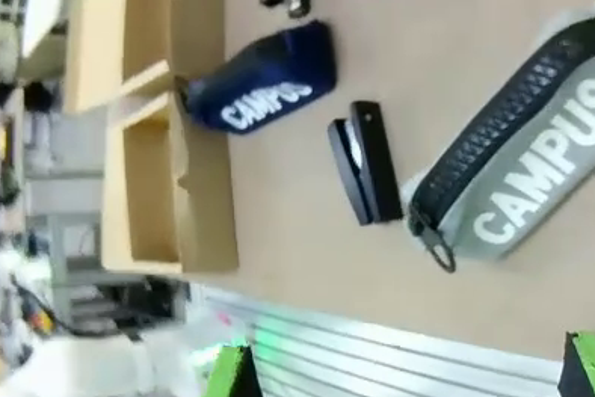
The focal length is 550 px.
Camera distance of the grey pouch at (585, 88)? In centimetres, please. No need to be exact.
About 34 centimetres from the camera.
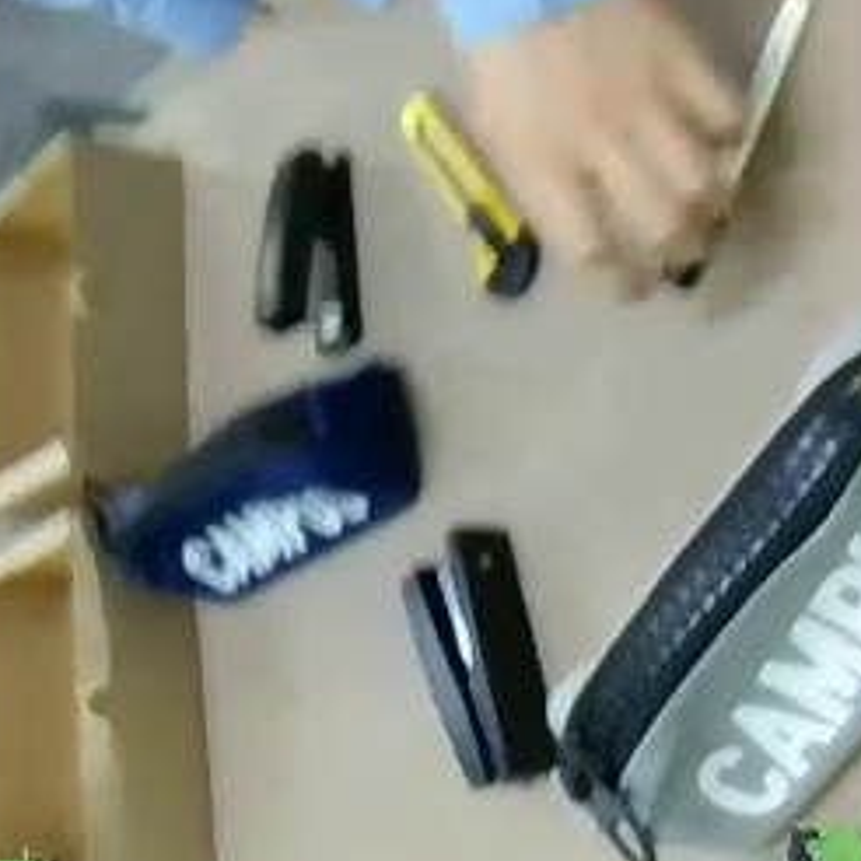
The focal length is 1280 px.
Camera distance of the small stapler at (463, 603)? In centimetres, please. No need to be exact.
About 57 centimetres from the camera.
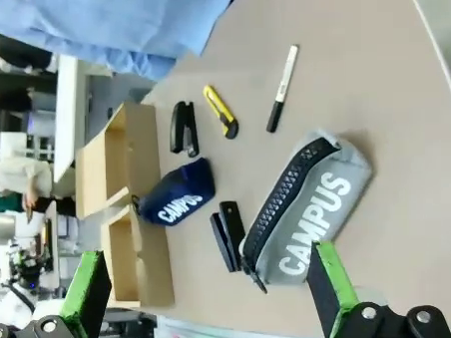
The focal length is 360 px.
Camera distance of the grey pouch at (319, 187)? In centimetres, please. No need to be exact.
About 41 centimetres from the camera.
